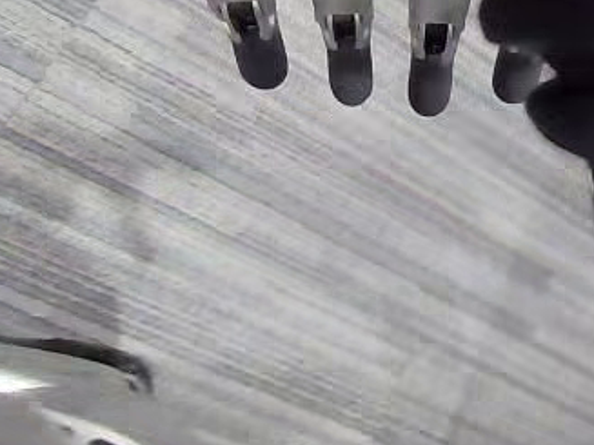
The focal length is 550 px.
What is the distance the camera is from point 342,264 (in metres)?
0.634

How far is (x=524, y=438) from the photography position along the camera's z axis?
68.1 cm

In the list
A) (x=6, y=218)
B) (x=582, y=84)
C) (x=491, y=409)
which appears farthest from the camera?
(x=491, y=409)

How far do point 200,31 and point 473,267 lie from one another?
0.429 m

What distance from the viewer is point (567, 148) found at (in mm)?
55

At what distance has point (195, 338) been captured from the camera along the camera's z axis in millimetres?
590

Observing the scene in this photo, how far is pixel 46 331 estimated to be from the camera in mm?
560

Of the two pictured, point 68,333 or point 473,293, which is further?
point 473,293

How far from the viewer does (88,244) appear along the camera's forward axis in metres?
0.573

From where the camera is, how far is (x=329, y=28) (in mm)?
139

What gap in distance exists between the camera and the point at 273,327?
2.000 ft

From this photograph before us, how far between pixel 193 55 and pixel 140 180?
0.145 meters

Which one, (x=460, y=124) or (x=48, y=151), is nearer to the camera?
(x=48, y=151)

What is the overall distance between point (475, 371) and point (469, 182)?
23.5 cm

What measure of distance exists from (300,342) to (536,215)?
0.358m

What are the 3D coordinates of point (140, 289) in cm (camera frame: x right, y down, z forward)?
(-14.7, 6.3, 58.1)

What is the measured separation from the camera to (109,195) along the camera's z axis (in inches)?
22.84

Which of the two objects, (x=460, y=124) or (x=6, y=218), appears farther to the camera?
(x=460, y=124)

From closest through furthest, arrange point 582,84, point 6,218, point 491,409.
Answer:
point 582,84
point 6,218
point 491,409

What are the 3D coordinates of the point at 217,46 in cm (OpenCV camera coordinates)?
(-8.8, -19.5, 61.4)

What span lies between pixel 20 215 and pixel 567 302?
2.109 feet

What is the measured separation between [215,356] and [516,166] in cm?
44.3

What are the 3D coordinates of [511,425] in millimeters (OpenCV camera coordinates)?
(267, 255, 677)
